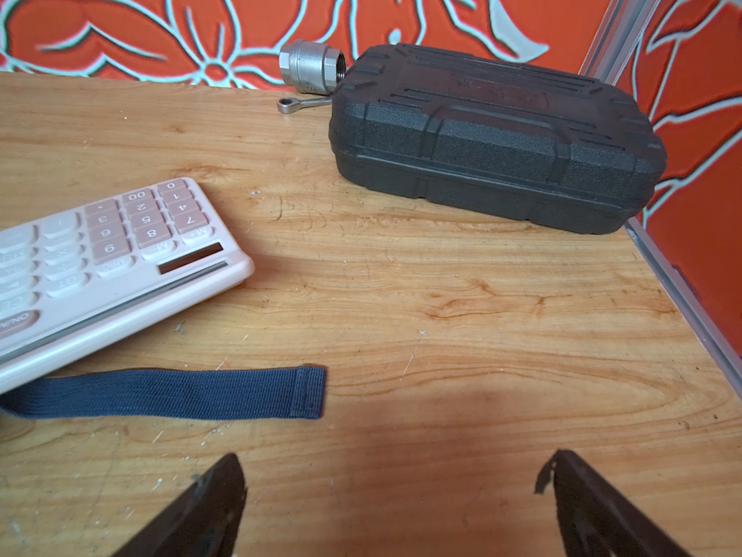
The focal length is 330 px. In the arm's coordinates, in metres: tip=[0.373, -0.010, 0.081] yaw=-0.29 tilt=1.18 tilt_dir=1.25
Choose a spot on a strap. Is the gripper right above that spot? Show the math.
Strap: at (285, 393)
Going straight down, the gripper lands at: (384, 508)
Gap right in the image ~ -0.053 m
Gap up in the image ~ 0.047 m
Image right, in the arm's axes = (cos(yaw), sin(yaw)) = (cos(-0.29), sin(-0.29)) = (0.958, -0.286)
Image up, in the arm's axes = (-sin(yaw), cos(yaw)) = (0.286, 0.958)
Move = gap right * image right + gap up * image up = -0.053 * (0.958, -0.286) + 0.047 * (0.286, 0.958) = (-0.037, 0.060) m
Goal = tip + move = (0.373, -0.010) + (-0.037, 0.060) = (0.336, 0.050) m
Length of the move = sqrt((-0.037)**2 + 0.060**2) = 0.070 m
Lined up (within 0.02 m)? 0.070 >= 0.02, so no
